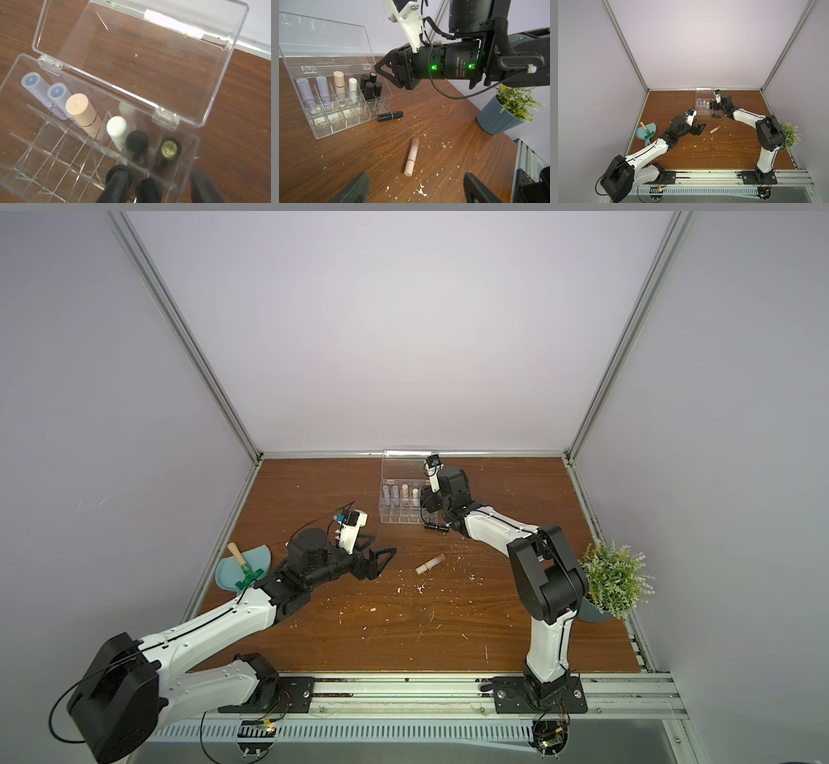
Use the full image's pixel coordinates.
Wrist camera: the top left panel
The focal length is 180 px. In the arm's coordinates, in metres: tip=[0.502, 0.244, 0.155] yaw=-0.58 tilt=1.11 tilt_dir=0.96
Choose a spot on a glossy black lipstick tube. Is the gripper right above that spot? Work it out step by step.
Glossy black lipstick tube: at (149, 195)
Going straight down, the gripper lands at: (147, 192)
Error right in the image ≈ 0.001 m
Error up in the image ≈ -0.002 m
Image right, in the arm's axes = (cos(yaw), sin(yaw)) = (cos(-0.58), sin(-0.58)) = (0.836, -0.548)
Image up, in the arm's axes = (-sin(yaw), cos(yaw)) = (0.548, 0.836)
Move = error right × image right + error up × image up = 0.001 × (0.836, -0.548) + (-0.002) × (0.548, 0.836) = (0.000, -0.002) m
New position = tip + move = (0.502, 0.244) + (0.000, -0.002) = (0.502, 0.242) m
Distance to move = √(0.000² + (-0.002)²) = 0.002 m
Lined up (within 0.02 m)? 0.002 < 0.02, so yes
